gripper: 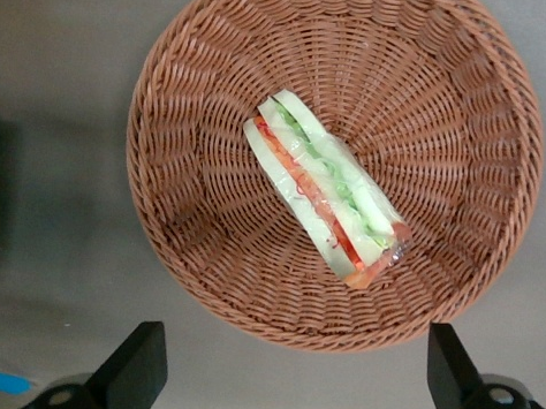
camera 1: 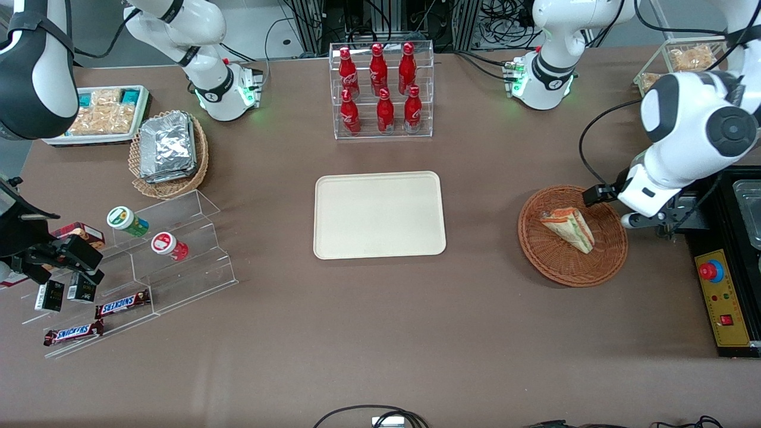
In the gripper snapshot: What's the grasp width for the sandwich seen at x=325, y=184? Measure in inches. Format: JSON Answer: {"value_in": 2.1}
